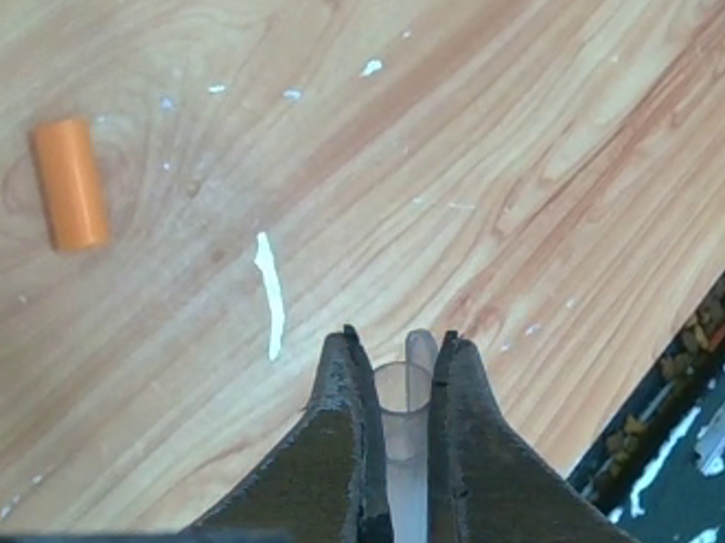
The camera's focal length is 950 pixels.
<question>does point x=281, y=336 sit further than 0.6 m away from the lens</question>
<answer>nope</answer>
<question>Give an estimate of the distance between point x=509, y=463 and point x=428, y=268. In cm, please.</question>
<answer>~18.4 cm</answer>
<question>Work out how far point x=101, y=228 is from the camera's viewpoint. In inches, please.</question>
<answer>~9.1 in</answer>
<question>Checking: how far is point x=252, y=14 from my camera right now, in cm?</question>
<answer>~25.6 cm</answer>
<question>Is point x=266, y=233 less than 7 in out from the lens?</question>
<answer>nope</answer>
